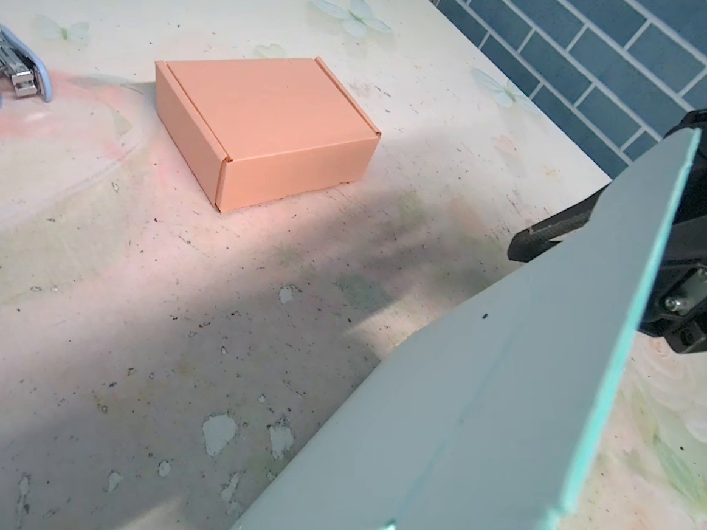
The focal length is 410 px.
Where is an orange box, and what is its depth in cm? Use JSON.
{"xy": [273, 135], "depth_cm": 29.9}
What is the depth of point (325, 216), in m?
0.338
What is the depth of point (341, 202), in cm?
35.4
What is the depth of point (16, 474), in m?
0.188
